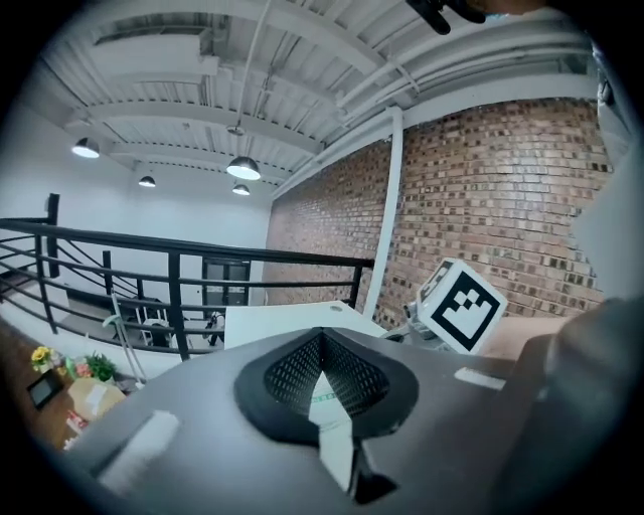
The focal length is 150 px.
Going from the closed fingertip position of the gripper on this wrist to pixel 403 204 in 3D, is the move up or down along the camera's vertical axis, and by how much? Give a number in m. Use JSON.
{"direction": "up", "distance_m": 0.508}

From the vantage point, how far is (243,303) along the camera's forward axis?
6477 millimetres

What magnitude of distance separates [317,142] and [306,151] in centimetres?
34.2

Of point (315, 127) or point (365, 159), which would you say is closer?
point (365, 159)

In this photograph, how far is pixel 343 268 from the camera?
1907 mm

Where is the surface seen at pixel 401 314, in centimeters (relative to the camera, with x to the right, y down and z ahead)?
(69.3, 51.9, 116.9)

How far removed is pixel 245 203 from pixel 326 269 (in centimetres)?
482.0

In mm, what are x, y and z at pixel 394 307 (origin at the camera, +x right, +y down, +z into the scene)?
(656, 474, 1237)

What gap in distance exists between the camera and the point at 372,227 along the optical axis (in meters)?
1.561

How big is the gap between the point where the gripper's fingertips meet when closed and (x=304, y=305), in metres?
0.666

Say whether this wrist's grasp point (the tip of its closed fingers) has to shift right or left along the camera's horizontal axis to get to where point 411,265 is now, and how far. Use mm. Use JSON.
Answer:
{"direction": "right", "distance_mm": 741}

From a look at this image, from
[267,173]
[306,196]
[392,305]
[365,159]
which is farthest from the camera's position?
[267,173]

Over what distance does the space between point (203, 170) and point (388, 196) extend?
6.201 m

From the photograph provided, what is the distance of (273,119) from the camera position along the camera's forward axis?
2065mm

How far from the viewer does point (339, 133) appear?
2295 mm

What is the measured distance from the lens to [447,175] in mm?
909

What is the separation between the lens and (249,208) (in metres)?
5.432

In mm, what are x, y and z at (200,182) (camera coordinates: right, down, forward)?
(-4306, -2567, 4294)

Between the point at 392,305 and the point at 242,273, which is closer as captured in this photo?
the point at 392,305

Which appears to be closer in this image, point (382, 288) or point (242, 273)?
point (382, 288)

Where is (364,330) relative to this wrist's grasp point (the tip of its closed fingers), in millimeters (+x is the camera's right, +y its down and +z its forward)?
(171, 262, 466)

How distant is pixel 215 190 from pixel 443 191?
6.322 metres

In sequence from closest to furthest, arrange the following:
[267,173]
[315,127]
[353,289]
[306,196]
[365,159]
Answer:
[353,289] → [365,159] → [315,127] → [306,196] → [267,173]

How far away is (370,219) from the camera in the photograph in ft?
5.226

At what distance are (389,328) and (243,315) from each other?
49.37 inches

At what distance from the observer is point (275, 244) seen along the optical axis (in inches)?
194.95

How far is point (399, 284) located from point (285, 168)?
454.0 cm
